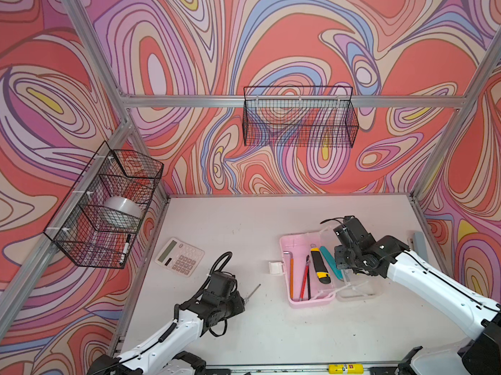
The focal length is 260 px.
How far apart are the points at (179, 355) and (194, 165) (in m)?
0.765
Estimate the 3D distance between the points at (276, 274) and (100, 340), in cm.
57.9
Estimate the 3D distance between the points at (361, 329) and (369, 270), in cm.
37.4
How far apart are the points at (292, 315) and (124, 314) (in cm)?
58.7
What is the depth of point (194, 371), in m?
0.637
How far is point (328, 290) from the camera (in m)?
0.841
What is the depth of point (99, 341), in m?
0.808
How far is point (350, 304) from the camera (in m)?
0.906
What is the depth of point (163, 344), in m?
0.496
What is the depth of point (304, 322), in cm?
86.4
